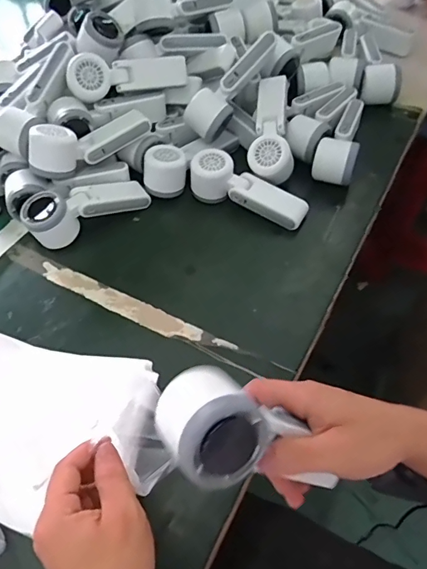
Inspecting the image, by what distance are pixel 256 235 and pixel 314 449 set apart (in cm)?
35.6

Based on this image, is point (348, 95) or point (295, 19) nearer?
point (348, 95)

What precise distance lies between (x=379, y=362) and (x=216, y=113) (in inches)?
36.56

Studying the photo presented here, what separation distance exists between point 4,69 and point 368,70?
0.569 metres

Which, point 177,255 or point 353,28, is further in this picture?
point 353,28

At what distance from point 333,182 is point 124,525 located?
511 millimetres

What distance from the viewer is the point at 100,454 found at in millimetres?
321

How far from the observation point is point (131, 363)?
1.475ft

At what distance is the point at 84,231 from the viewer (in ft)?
1.978

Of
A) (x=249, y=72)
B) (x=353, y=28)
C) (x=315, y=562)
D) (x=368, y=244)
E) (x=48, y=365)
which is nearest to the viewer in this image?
(x=48, y=365)

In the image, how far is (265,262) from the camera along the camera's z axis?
0.578 metres

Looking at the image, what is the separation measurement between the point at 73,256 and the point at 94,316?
10.4cm

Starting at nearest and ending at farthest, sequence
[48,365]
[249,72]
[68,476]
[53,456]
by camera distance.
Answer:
1. [68,476]
2. [53,456]
3. [48,365]
4. [249,72]

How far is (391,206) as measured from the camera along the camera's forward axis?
129.3 cm

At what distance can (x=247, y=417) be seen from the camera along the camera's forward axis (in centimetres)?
26.7

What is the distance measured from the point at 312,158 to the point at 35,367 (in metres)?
0.456

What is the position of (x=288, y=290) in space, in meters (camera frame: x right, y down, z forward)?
(0.093, 0.008, 0.554)

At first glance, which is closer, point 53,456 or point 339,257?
point 53,456

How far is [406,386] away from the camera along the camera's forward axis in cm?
109.7

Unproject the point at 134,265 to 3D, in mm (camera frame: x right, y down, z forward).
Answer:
(-104, -24, 581)

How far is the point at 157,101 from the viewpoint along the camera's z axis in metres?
0.656

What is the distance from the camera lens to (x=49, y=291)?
55.1 cm

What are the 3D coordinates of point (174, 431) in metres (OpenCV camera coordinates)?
(-0.025, 0.092, 0.277)
